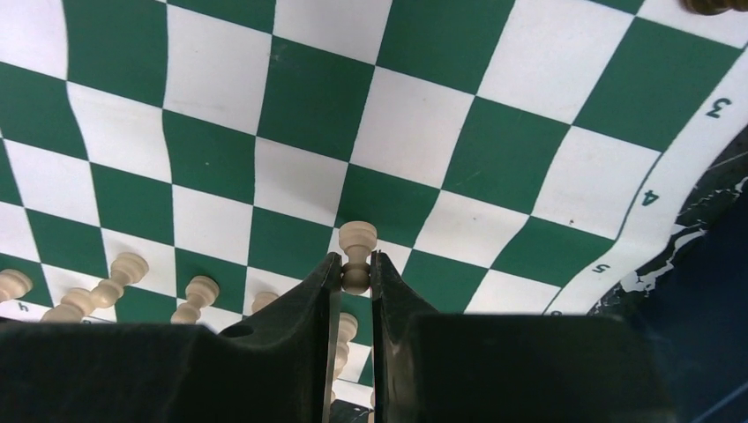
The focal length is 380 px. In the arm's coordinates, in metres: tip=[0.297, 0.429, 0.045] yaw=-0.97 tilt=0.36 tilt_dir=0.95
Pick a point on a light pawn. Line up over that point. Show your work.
Light pawn: pixel (357, 234)
Where the gripper would land: (356, 253)
Offset right in the image ≈ -0.001 m
Offset up in the image ≈ 0.002 m
Image right, in the arm's axes = (cos(yaw), sin(yaw)) = (cos(-0.97), sin(-0.97)) = (0.565, -0.825)
Image up, in the arm's axes = (-sin(yaw), cos(yaw)) = (0.825, 0.565)
Move = offset right * image right + offset up * image up = -0.001 * (0.565, -0.825) + 0.002 * (0.825, 0.565) = (0.001, 0.002) m
Goal = tip + move = (0.297, 0.429) + (0.001, 0.002) = (0.298, 0.431) m
Distance to move = sqrt(0.001^2 + 0.002^2) = 0.002 m
Lined up before the move (within 0.02 m)? 0.002 < 0.02, so yes
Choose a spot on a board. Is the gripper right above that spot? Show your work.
Board: pixel (300, 97)
Where the gripper would land: (356, 253)
Offset right in the image ≈ -0.022 m
Offset up in the image ≈ 0.058 m
Image right, in the arm's axes = (cos(yaw), sin(yaw)) = (cos(-0.97), sin(-0.97)) = (0.565, -0.825)
Image up, in the arm's axes = (-sin(yaw), cos(yaw)) = (0.825, 0.565)
Move = offset right * image right + offset up * image up = -0.022 * (0.565, -0.825) + 0.058 * (0.825, 0.565) = (0.035, 0.051) m
Goal = tip + move = (0.297, 0.429) + (0.035, 0.051) = (0.332, 0.480) m
Distance to move = sqrt(0.035^2 + 0.051^2) = 0.062 m
Lined up (within 0.02 m)? 0.062 >= 0.02, so no
